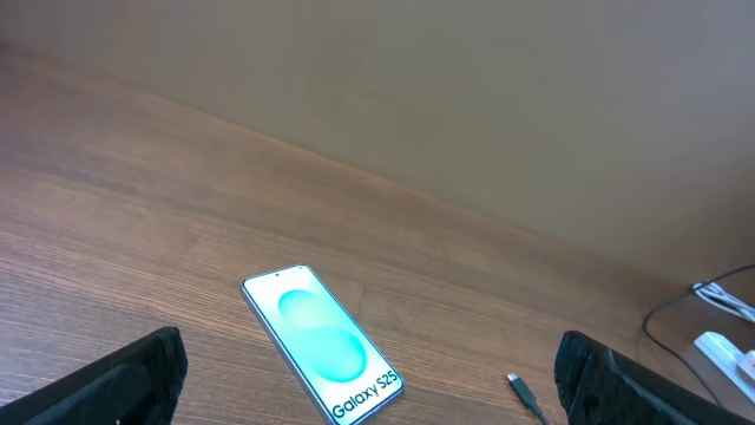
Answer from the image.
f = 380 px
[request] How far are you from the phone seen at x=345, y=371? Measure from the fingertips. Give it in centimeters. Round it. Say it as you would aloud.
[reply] twenty-one centimetres
